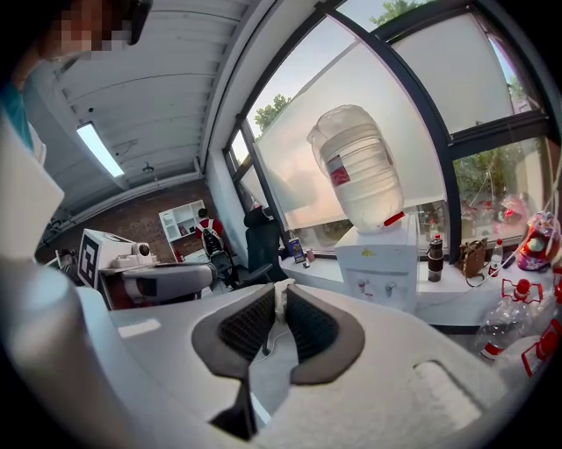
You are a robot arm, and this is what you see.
hey which is further back, pixel [287, 146] or pixel [367, 218]
A: pixel [367, 218] B: pixel [287, 146]
B
What depth does the camera see pixel [189, 135] at?
A: 10.3 feet B: 5.8 feet
B
Say the depth of pixel [176, 154].
A: 3.7 feet B: 6.7 feet
B
Could you figure out which of pixel [205, 166] and pixel [260, 330] is farther away?
A: pixel [205, 166] B: pixel [260, 330]
A
Please give distance of pixel [287, 146] from pixel [372, 212].
A: 1.9 feet B: 3.9 feet C: 15.9 feet D: 7.9 feet
B
Estimate depth: pixel [372, 212].
A: 1.3 feet B: 2.8 feet
A
